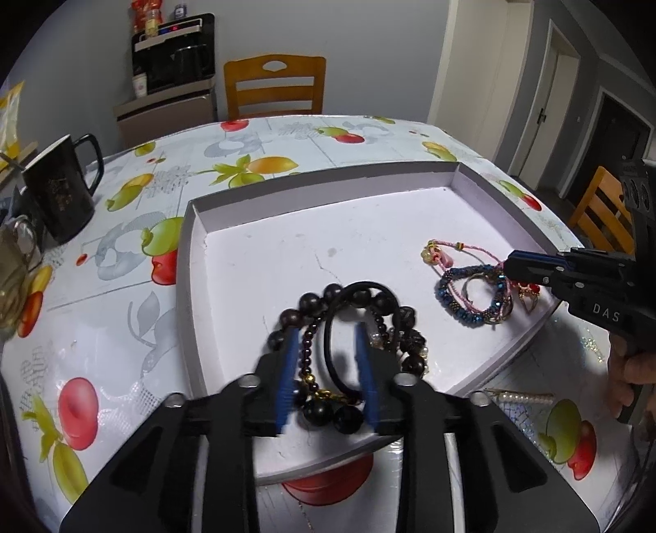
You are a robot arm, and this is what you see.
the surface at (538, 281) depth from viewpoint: 137 mm.
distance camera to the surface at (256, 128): 386 mm.
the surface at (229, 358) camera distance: 131 mm.
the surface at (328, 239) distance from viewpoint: 200 mm.
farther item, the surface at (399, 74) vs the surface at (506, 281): The surface at (399, 74).
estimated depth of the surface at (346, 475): 96 mm.
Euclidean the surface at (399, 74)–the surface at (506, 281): 1487 mm.
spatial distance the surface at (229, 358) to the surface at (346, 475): 91 mm.
